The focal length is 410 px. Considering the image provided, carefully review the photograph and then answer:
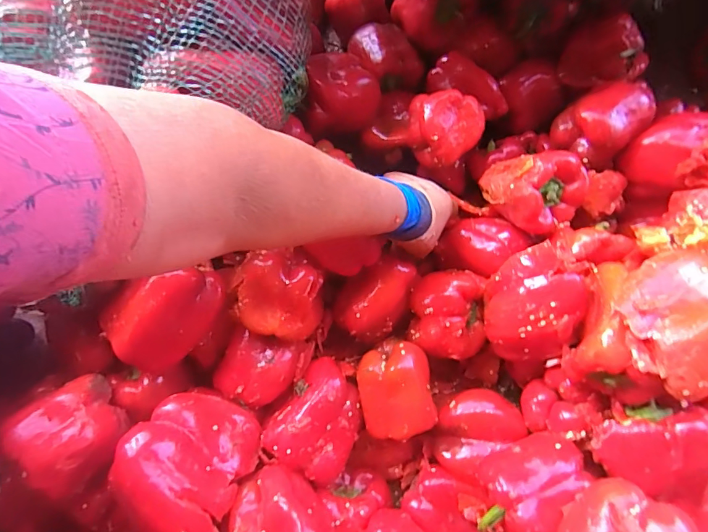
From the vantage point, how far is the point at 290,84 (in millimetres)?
393

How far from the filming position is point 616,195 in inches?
18.57

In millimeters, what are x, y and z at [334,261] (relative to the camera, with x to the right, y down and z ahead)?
(-21, -5, 453)

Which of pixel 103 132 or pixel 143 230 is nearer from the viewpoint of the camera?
pixel 103 132

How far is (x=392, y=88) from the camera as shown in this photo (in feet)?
1.833

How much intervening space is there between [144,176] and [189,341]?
281 mm

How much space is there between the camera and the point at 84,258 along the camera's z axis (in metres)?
0.173

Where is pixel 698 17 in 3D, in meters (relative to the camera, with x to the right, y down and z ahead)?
(0.487, -0.351, 0.582)

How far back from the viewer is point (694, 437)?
0.347 m

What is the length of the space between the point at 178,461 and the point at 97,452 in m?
0.084

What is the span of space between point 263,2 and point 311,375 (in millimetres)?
368

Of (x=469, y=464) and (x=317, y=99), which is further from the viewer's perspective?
(x=317, y=99)

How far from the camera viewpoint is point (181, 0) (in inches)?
13.01

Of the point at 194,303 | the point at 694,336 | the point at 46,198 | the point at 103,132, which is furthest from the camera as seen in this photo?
the point at 194,303

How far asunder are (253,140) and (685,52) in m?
0.712

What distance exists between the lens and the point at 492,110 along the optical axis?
52.8 centimetres

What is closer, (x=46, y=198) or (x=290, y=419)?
(x=46, y=198)

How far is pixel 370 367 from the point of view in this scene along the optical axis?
0.457 m

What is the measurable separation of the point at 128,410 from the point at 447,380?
372mm

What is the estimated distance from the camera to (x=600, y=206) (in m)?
0.463

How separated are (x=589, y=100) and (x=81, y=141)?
497mm

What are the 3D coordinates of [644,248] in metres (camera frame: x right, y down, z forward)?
(0.279, -0.017, 0.396)

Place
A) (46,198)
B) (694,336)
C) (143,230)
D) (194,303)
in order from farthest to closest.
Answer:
(194,303)
(694,336)
(143,230)
(46,198)
